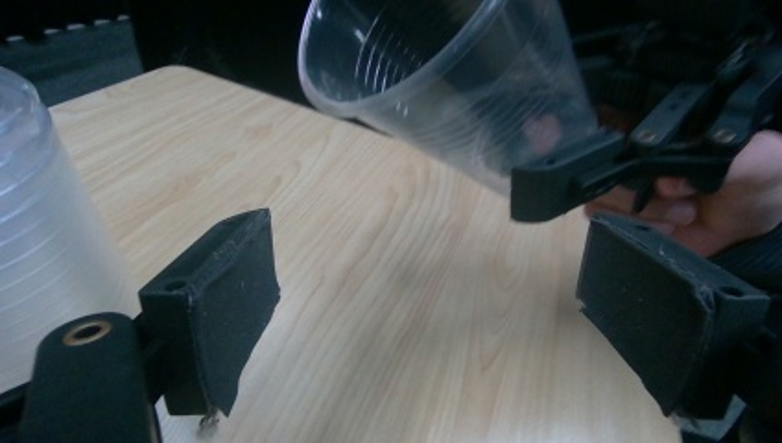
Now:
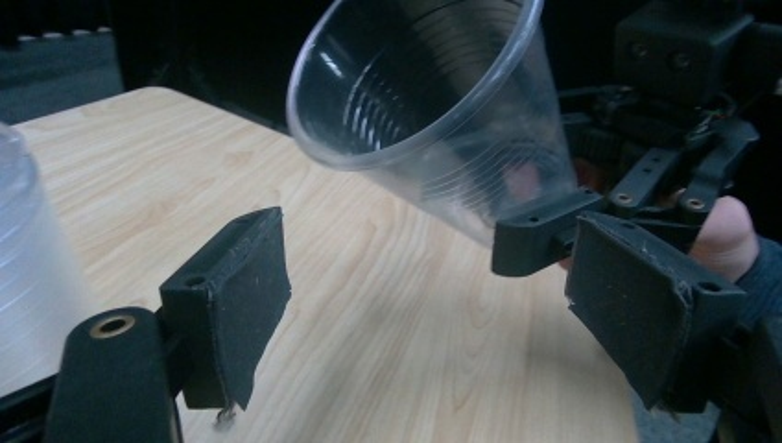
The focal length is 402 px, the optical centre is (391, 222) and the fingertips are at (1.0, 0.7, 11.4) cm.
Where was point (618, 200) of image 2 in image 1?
[640, 139]
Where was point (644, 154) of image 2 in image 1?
[670, 90]
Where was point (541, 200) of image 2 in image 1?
[559, 144]
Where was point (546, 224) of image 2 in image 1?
[564, 166]
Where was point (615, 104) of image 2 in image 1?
[639, 42]
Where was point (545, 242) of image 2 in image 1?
[563, 186]
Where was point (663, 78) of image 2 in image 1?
[691, 8]
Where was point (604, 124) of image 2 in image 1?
[627, 65]
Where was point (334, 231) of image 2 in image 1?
[356, 199]
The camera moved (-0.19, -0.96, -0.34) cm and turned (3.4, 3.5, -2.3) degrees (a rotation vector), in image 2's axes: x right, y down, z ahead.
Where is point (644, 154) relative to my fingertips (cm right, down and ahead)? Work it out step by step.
Match in image 1: (670, 90)
Lens distortion: small
With the camera's turn undone = (670, 90) rotated by (-3.4, -3.5, 2.3) degrees = (635, 131)
Parallax in y = 131 - 154 = -23 px
Pixels from centre = 131 - 222 = -91 px
Depth = (focal length * move down - pixels from centre * move ahead) / parallax = (402 * (-0.96) - (-91) * (-0.34)) / (-23) = (-385.92 - 30.94) / (-23) = -416.86 / (-23) = 18.1 cm
Right of the camera = (x - centre x) * depth / focal length = (644 - 391) * 18.1 / 402 = 11.4 cm
Down from the camera = (y - centre y) * depth / focal length = (154 - 222) * 18.1 / 402 = -3.1 cm
From the fingertips = (right, down, depth) - fingertips = (11.4, -3.1, 18.1) - (1.0, 0.7, 11.4) = (10.4, -3.8, 6.7) cm
Between the fingers? no
